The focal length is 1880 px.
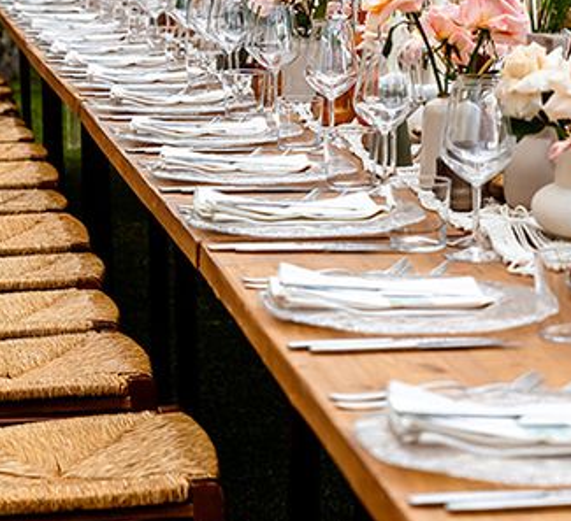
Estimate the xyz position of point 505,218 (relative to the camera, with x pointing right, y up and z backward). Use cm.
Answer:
(36, 7, -307)

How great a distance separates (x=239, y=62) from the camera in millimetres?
4854

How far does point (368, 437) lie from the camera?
1876 mm

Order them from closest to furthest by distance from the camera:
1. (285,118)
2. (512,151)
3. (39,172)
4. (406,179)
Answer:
(512,151)
(406,179)
(285,118)
(39,172)

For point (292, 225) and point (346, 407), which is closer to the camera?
point (346, 407)

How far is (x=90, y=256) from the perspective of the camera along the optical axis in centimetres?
455

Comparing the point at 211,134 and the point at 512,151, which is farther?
the point at 211,134

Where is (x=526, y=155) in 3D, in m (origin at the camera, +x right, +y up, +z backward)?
(0.40, 0.18, -3.14)

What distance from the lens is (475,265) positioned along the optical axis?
271 cm

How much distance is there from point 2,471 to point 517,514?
145cm

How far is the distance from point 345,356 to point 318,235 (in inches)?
26.8

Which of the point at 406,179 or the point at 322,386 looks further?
the point at 406,179

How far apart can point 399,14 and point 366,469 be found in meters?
2.16

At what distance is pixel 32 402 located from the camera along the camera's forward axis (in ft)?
11.4

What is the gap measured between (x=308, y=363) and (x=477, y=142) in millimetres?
685

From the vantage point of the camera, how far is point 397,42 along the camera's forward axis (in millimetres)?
3624

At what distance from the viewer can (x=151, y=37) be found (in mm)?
5999

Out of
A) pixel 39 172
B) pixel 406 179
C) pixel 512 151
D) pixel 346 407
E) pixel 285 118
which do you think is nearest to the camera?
pixel 346 407

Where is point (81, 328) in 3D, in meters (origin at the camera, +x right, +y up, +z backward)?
(-0.42, -0.14, -3.88)

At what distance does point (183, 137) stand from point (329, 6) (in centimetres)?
53

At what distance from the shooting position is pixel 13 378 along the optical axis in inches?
139

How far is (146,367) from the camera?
3523 mm

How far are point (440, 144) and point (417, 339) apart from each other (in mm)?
1081
